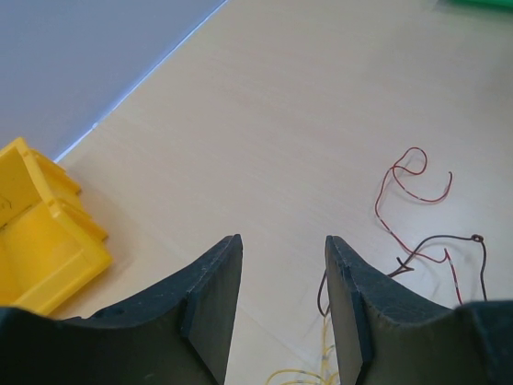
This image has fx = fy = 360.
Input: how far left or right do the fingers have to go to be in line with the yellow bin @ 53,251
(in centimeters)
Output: 26.9 left
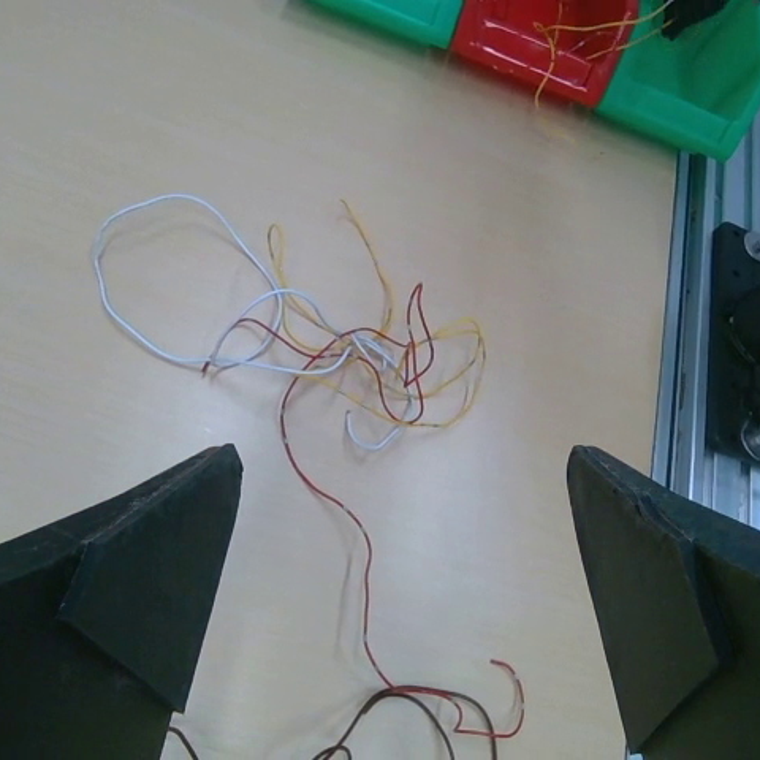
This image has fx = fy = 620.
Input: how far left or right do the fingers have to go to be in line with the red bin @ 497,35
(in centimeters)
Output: 5.7 right
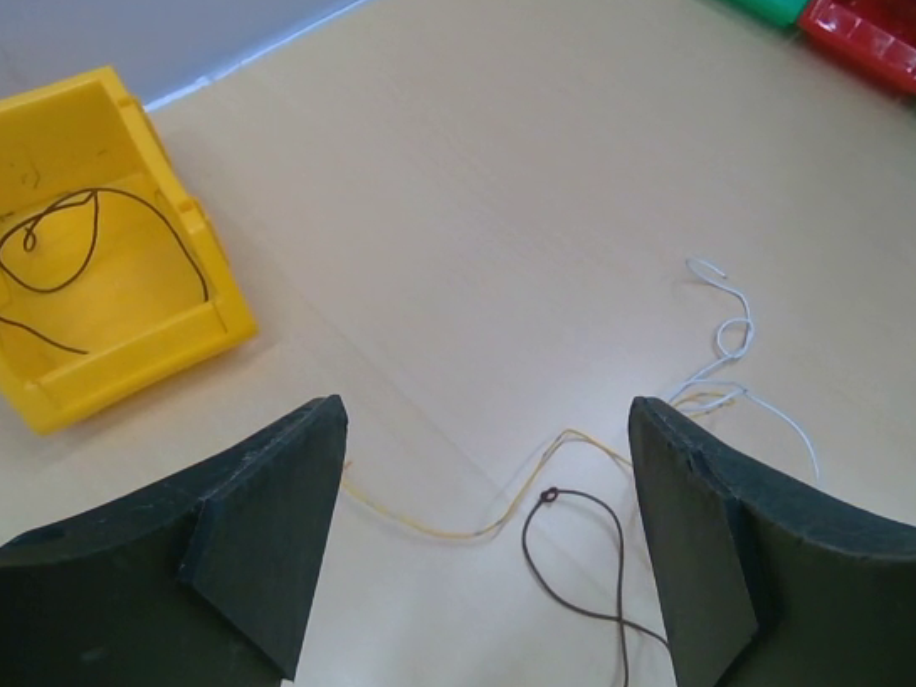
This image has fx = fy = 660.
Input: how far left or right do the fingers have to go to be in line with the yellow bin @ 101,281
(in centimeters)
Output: 24.3 left
